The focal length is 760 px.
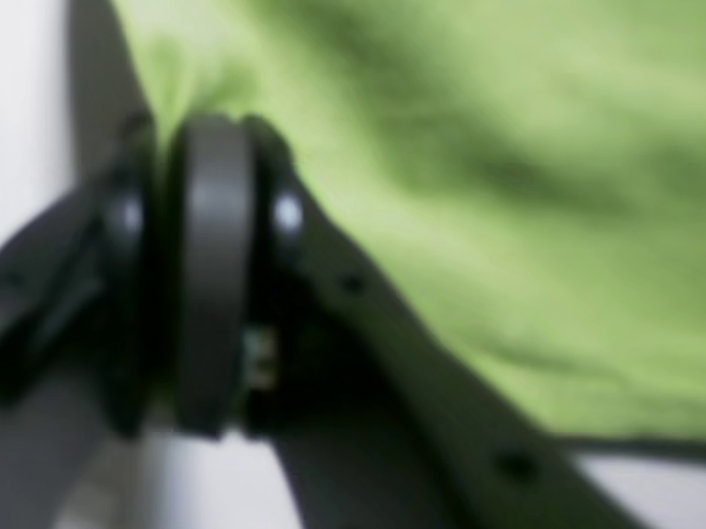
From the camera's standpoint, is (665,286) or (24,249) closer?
(24,249)

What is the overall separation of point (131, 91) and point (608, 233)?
0.097m

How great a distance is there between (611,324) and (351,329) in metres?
0.099

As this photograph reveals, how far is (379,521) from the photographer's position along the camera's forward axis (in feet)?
0.254

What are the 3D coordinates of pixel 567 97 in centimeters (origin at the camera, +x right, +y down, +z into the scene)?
(3.9, -3.2, 15.5)

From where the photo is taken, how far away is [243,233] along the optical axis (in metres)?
0.095

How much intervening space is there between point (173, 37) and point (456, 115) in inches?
2.15

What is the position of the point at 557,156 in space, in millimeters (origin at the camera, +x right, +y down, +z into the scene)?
(37, -21, 155)

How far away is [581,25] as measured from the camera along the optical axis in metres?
0.157

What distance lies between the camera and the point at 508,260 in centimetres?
15.8

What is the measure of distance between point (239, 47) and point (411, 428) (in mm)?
84

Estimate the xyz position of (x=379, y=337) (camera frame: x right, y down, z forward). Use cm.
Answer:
(0.2, 0.7, 8.2)

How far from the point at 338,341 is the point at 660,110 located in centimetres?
10.5

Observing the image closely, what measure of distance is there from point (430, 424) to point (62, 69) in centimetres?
9.4

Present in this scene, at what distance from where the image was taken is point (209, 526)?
15.3 centimetres

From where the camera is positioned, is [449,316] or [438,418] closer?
[438,418]

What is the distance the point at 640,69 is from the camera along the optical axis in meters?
0.161

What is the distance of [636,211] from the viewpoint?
0.537 ft

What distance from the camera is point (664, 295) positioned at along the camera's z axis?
0.558ft

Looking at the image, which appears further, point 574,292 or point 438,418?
point 574,292

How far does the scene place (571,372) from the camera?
6.49 inches
